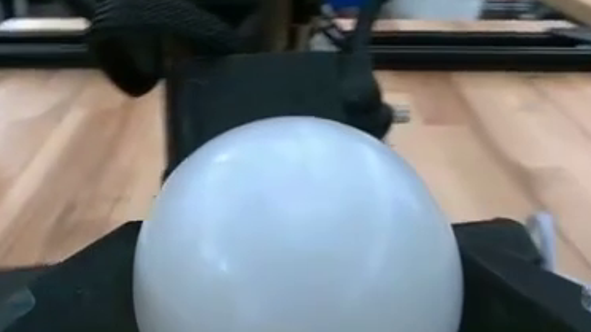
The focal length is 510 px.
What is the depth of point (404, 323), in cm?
7.5
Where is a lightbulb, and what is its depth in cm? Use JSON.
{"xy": [296, 285], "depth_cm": 7.4}
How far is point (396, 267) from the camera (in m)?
0.076
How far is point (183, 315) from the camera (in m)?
0.077
